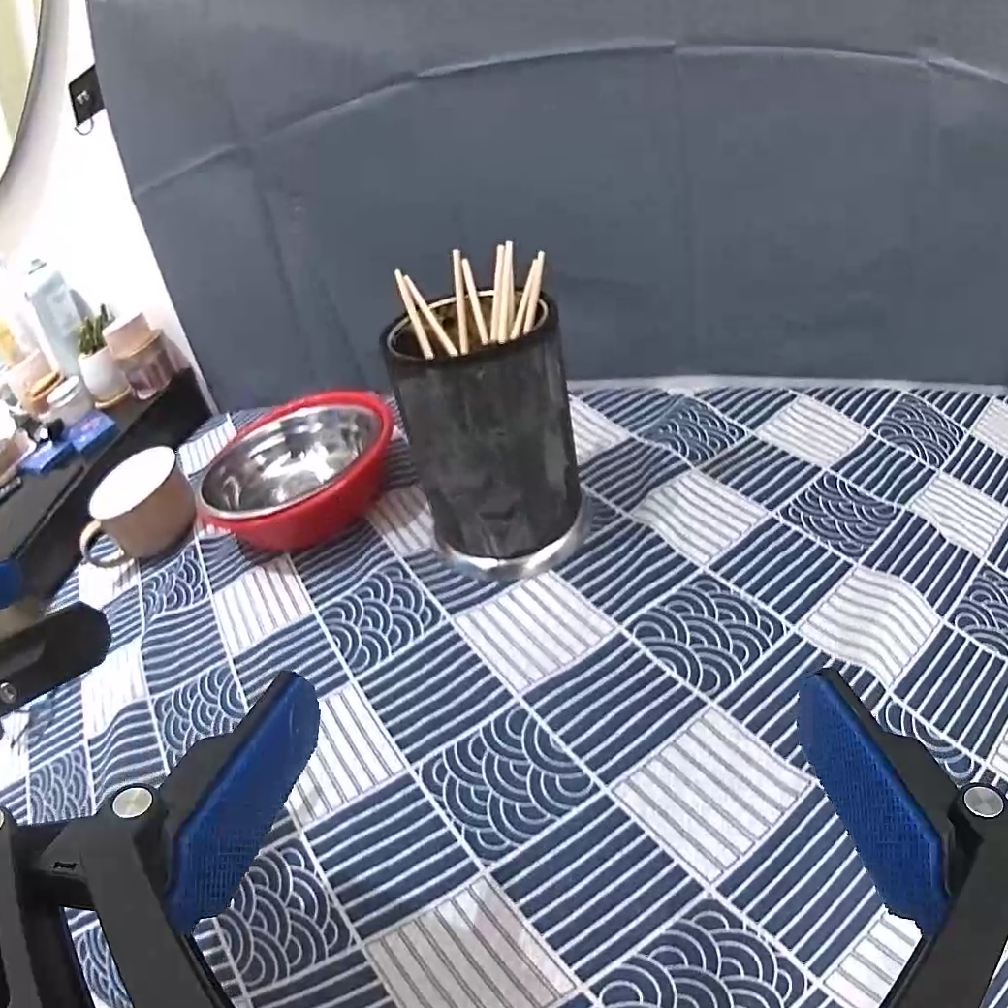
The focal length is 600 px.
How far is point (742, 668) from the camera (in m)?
0.319
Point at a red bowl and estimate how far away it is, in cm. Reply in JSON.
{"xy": [322, 514], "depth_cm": 40.7}
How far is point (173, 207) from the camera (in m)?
0.491
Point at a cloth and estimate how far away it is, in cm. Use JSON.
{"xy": [559, 855], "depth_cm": 25.2}
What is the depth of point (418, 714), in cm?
32.5
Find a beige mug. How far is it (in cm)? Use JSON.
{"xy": [144, 505], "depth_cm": 42.6}
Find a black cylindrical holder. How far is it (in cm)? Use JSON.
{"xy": [489, 426], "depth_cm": 32.8}
